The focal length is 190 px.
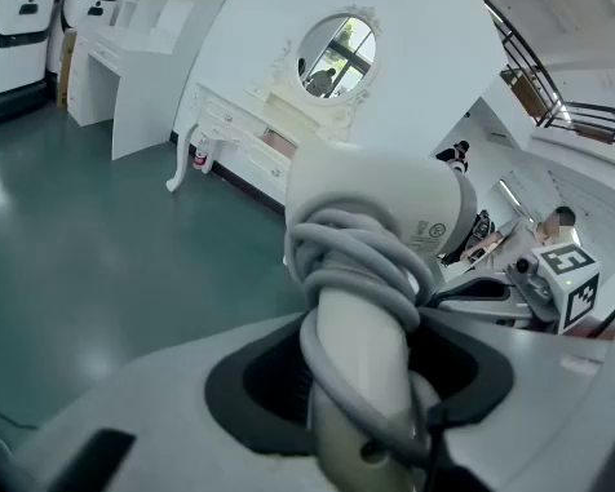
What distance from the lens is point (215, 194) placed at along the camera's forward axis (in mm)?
1494

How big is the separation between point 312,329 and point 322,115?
1353 mm

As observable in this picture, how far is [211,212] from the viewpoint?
136.9cm

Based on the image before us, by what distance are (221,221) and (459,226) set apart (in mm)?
1460

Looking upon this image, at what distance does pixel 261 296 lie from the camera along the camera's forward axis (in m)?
1.176

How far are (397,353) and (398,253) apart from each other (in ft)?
0.162

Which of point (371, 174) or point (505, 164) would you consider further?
point (505, 164)

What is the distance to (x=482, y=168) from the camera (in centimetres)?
301.8

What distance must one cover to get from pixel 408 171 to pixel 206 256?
124.9 centimetres

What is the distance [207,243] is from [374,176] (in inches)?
50.93

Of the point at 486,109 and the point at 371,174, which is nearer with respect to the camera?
the point at 371,174

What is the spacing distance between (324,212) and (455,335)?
0.290 feet

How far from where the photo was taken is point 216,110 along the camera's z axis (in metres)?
0.871

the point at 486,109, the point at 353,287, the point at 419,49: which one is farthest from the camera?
the point at 486,109

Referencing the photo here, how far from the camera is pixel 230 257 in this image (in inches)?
48.71

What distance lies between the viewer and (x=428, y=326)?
0.266 ft

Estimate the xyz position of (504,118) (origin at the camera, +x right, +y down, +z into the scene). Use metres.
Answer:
(2.792, -1.831, 1.546)

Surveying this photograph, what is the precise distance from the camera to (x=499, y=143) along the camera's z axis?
7.497ft

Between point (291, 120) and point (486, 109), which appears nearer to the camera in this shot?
point (291, 120)

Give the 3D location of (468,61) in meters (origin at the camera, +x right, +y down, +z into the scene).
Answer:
(0.970, -1.180, 0.635)

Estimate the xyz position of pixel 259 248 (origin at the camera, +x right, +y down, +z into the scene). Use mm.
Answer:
(-341, 21, 1396)

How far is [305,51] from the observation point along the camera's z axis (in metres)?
0.912

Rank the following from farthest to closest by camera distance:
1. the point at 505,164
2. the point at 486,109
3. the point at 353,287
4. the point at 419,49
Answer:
the point at 505,164 → the point at 486,109 → the point at 419,49 → the point at 353,287
